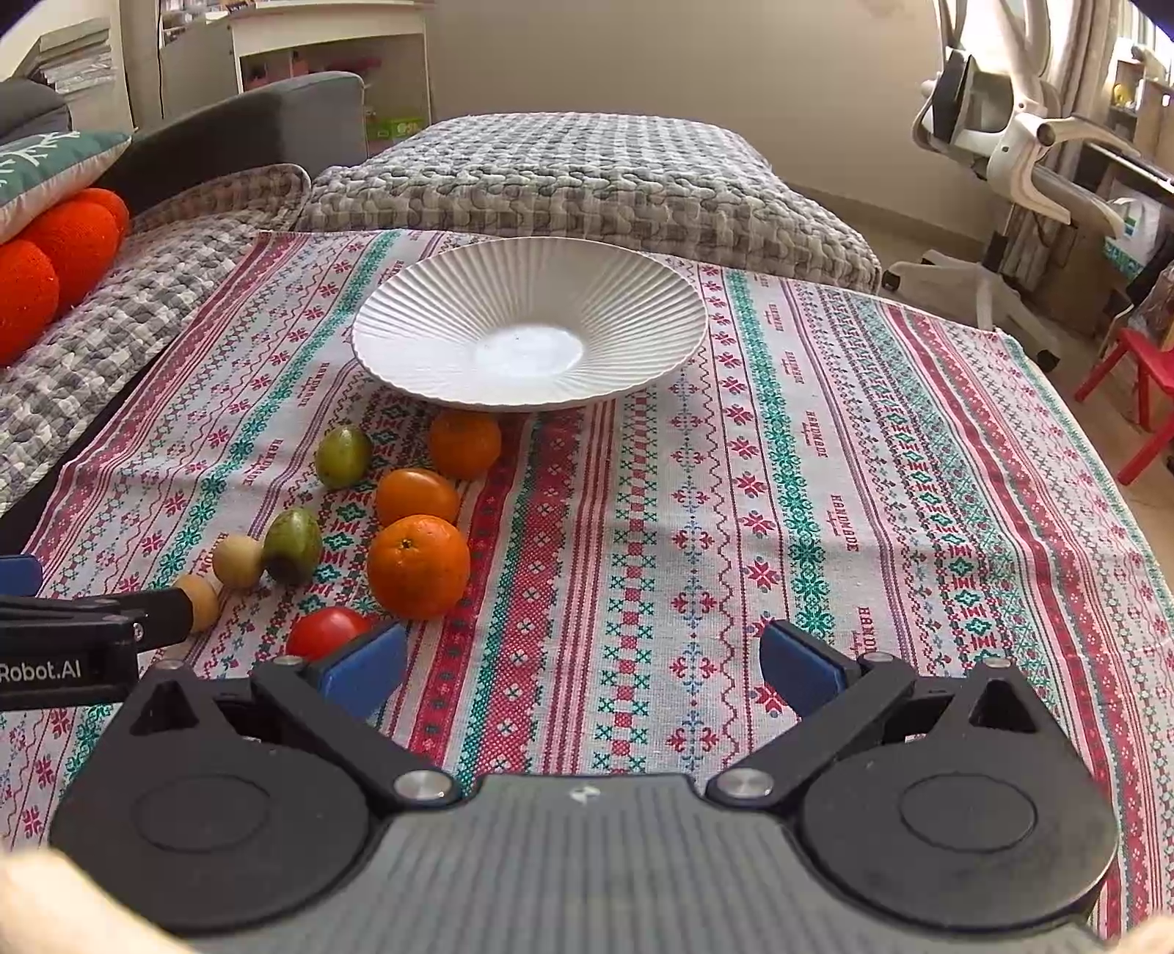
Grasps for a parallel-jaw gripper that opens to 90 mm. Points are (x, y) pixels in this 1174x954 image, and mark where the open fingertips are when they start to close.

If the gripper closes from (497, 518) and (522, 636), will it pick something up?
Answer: No

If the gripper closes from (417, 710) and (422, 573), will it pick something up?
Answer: No

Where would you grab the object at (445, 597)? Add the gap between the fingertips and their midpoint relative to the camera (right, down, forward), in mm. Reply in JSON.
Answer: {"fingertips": [[349, 605], [493, 556]], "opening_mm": 64, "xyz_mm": [-66, 34, 215]}

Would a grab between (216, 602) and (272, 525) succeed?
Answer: No

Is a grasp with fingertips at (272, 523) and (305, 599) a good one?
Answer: Yes

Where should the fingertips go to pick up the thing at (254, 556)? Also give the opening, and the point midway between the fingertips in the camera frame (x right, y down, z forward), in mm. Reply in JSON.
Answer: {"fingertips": [[260, 533], [291, 600]], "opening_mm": 46, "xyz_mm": [-140, 30, 219]}

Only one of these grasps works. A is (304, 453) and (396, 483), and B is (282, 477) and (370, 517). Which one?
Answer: A

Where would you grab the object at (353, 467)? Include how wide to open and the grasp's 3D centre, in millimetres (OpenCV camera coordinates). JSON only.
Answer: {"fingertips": [[314, 446], [387, 489]], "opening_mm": 60, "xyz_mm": [-119, -16, 261]}

